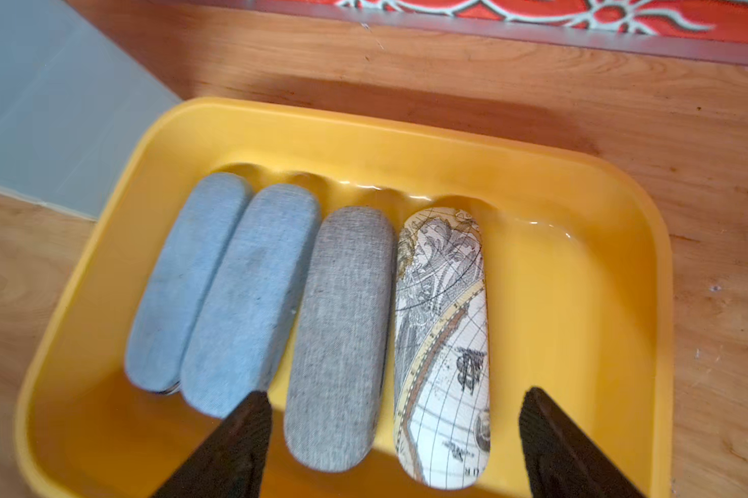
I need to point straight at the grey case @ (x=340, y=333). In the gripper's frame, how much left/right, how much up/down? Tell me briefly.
The gripper should go 3.9cm to the left and 7.5cm down.

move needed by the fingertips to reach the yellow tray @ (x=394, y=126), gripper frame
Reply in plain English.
0.4cm to the left, 3.6cm up and 16.4cm forward, relative to the hand.

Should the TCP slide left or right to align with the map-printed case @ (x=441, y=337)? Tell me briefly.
Right, as far as I can tell.

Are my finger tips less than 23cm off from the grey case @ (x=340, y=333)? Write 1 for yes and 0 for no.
1

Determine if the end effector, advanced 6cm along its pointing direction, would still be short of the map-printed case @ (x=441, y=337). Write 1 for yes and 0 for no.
1

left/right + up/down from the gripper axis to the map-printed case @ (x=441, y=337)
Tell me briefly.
Shift 2.6cm to the right and 7.0cm down.

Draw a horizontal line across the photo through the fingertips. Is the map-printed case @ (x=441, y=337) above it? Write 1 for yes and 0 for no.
1.

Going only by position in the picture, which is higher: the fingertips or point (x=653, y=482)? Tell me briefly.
The fingertips are higher in the picture.

